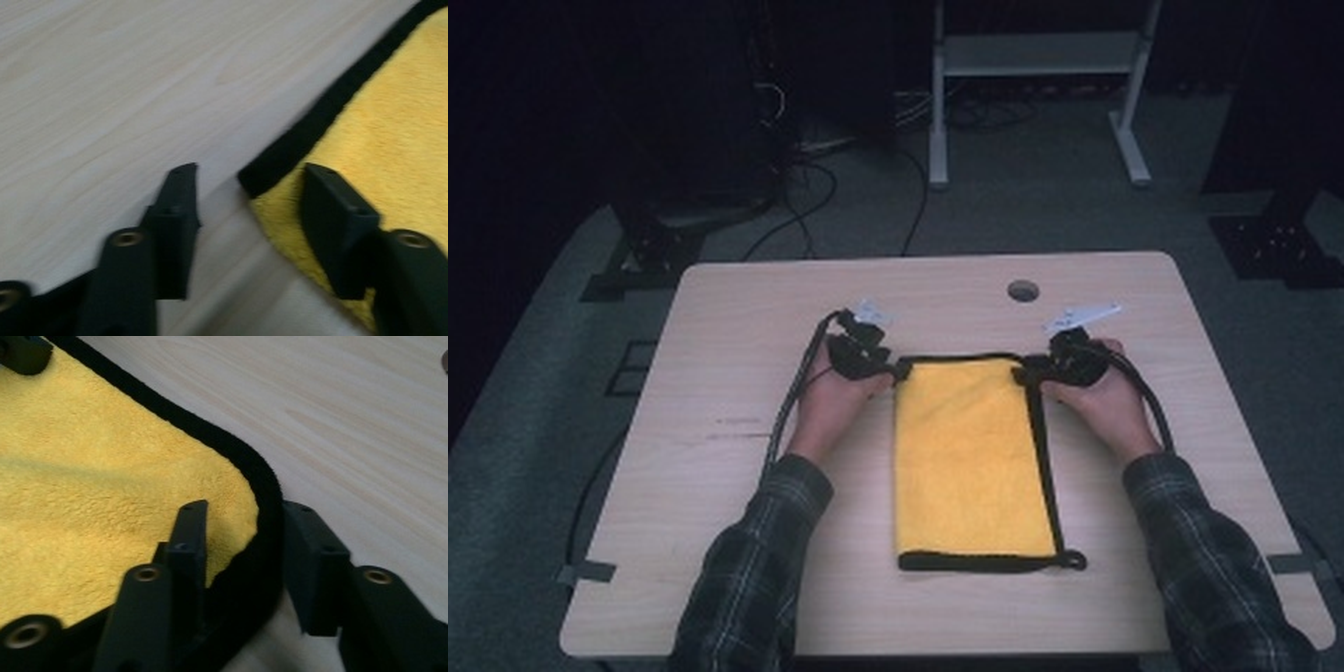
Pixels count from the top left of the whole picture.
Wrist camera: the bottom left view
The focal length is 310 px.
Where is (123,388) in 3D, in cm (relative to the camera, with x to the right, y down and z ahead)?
(-5.2, -6.0, 15.6)

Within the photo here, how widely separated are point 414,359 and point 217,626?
0.182m

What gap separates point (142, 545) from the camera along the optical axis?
9.1cm

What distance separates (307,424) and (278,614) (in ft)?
0.319

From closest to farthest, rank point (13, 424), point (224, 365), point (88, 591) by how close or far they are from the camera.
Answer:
point (88, 591), point (13, 424), point (224, 365)

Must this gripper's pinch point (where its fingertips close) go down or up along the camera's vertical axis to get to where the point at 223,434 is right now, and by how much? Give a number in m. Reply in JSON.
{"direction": "up", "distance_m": 0.035}

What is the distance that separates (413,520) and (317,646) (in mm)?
63

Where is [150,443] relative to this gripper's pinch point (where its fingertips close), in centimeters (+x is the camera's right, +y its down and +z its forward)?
(-3.5, -3.2, 1.2)

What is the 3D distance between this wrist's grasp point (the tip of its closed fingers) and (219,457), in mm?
25

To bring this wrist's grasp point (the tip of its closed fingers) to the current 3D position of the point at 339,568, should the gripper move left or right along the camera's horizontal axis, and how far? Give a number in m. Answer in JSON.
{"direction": "right", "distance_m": 0.020}

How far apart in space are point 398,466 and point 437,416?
0.040m

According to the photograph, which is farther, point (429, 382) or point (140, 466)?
point (429, 382)

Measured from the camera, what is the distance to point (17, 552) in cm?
9.2

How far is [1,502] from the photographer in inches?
3.83

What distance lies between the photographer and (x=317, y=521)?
0.080m

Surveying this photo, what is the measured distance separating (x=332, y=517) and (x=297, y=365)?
98mm

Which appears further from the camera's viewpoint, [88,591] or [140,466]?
[140,466]

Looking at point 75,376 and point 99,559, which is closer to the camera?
point 99,559

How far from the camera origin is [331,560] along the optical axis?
0.218ft

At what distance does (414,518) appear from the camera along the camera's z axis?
120mm

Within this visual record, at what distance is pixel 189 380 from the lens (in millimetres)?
170

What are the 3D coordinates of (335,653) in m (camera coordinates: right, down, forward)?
(0.034, 0.046, 0.095)

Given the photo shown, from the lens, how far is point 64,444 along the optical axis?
128mm

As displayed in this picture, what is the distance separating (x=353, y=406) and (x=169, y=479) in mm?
105

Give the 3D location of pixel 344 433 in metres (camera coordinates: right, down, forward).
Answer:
(0.057, -0.033, 0.145)

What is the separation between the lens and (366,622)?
57 millimetres

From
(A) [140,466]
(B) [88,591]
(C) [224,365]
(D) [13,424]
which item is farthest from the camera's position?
(C) [224,365]
